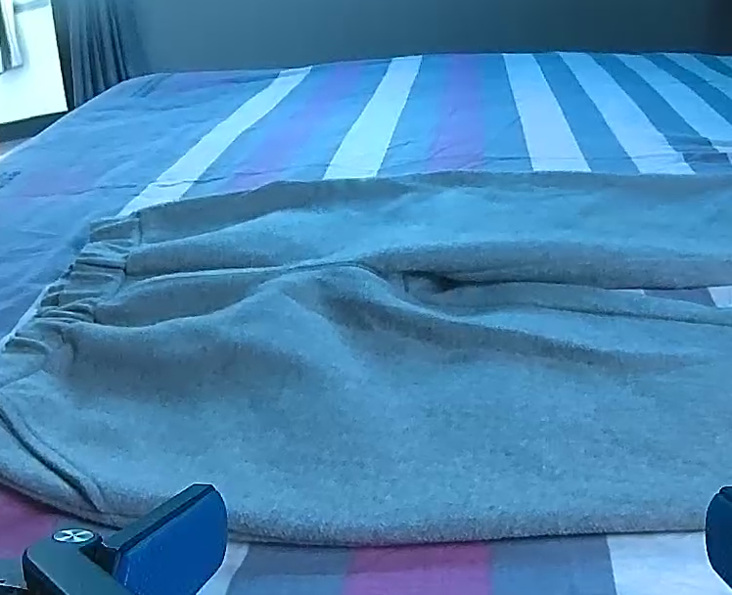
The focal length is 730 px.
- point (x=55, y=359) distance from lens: 0.442 meters.
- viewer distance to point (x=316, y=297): 0.452 meters.
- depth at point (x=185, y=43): 1.988 meters.
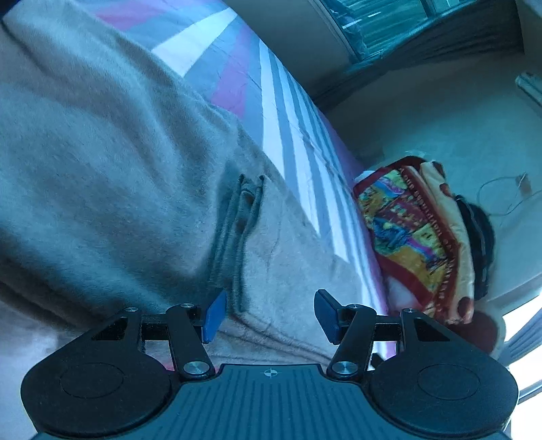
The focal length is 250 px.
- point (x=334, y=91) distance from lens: 1.694 meters.
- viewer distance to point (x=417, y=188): 0.885 meters.
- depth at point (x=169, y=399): 0.050 meters.
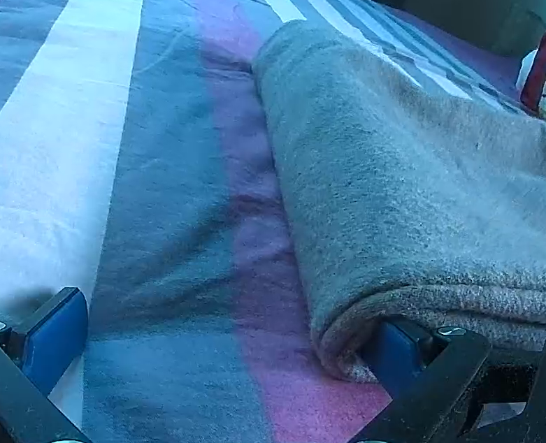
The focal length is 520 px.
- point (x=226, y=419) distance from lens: 0.129 meters.
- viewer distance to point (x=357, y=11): 0.922 meters.
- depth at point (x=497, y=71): 1.097 meters.
